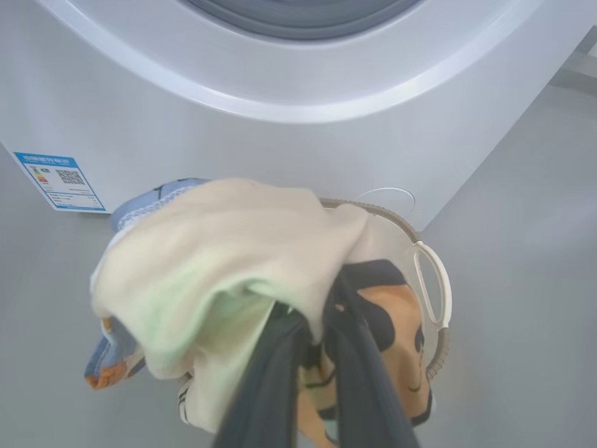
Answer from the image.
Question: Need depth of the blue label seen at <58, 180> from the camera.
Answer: 15.4 inches

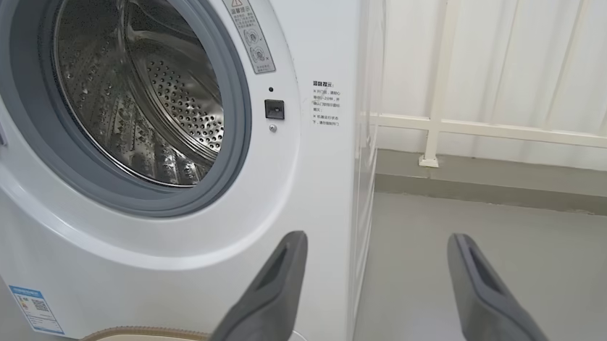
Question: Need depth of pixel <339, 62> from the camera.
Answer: 13.8 inches

